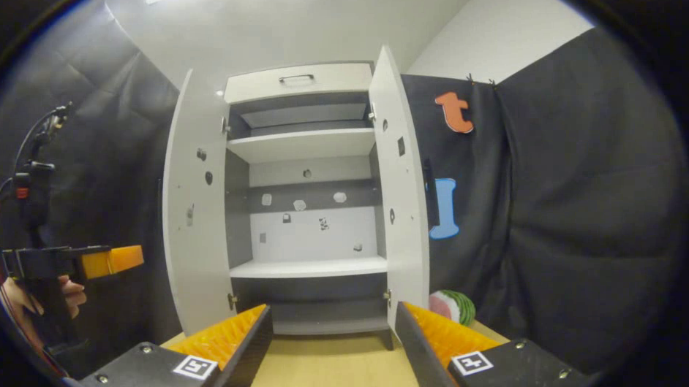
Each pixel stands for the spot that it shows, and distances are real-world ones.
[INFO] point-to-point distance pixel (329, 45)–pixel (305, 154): 198.8 cm.
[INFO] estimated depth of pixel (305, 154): 88.7 cm.
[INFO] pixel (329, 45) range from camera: 203.4 cm.
